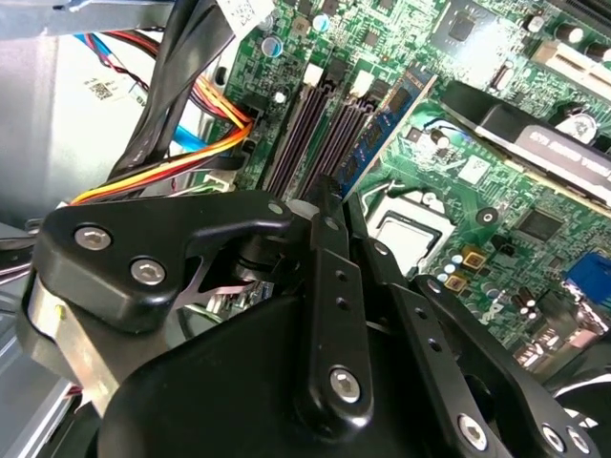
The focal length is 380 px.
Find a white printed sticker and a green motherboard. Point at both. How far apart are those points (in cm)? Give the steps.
White printed sticker: at (475, 167), depth ≈ 19.5 cm
Green motherboard: at (378, 37), depth ≈ 16.7 cm
Gap across the image ≈ 7.7 cm
Depth gap = 19.5 - 16.7 = 2.8 cm
Distance = sqrt(gap across the image^2 + depth gap^2) = sqrt(7.7^2 + 2.8^2) = 8.2 cm
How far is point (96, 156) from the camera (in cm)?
21.8
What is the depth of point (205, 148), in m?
0.154
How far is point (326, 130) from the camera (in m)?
0.184
